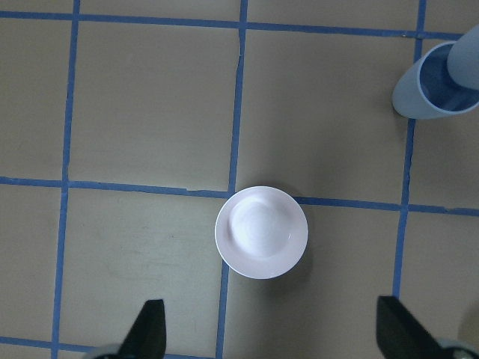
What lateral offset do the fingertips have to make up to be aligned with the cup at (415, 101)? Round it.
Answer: 7 inches to the right.
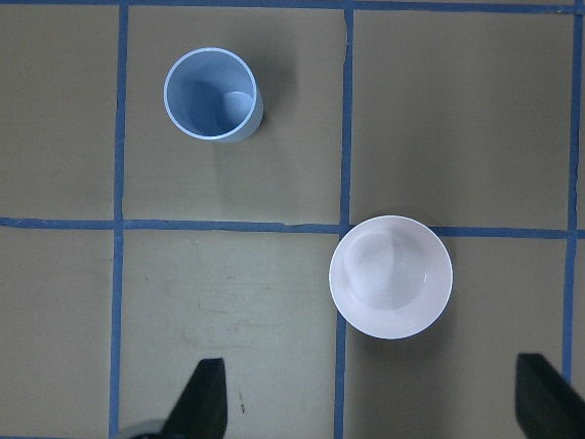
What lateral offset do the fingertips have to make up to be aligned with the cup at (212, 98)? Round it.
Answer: 5 inches to the left.
